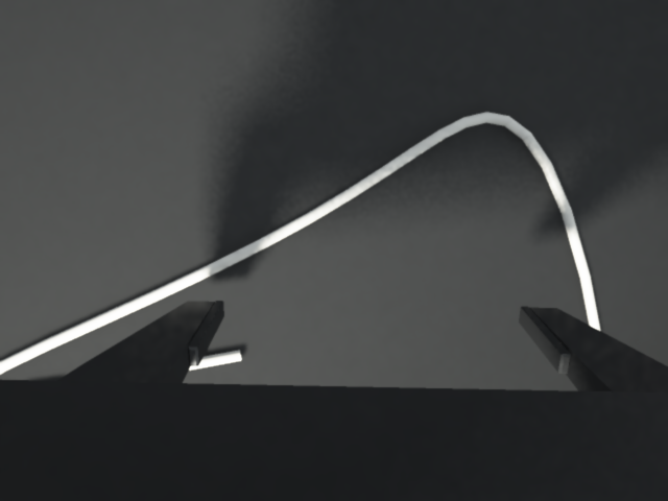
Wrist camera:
Prompt: Is the distance from the camera to the surface at (93, 12) smaller than the distance from the camera to the surface at (543, 74)? Return a boolean.
Response: True

Prompt: Can you tell how far the surface at (494, 170) is from the camera? Answer in a sentence.
Response: The distance from the camera to the surface at (494, 170) is 6.2 inches.

Prompt: Tell me the distance from the viewpoint to the surface at (573, 268). Answer in a sentence.
Response: The surface at (573, 268) has a depth from the camera of 6.6 inches.

Prompt: From the surface at (543, 74), how far is the surface at (294, 284)? Answer in a sentence.
Response: The real-world distance between the surface at (543, 74) and the surface at (294, 284) is approximately 3.9 inches.

Prompt: What's the depth to the surface at (609, 297)? Answer in a sentence.
Response: The surface at (609, 297) has a depth from the camera of 6.7 inches.

Prompt: What depth would a depth sensor at the camera report for the surface at (294, 284)? Answer in a sentence.
Response: Looking through the camera, the surface at (294, 284) is about 6.0 inches away.

Prompt: Distance between the surface at (573, 268) and the surface at (93, 12) please
Answer in a sentence.
Response: The direct distance between the surface at (573, 268) and the surface at (93, 12) works out to 6.4 inches.

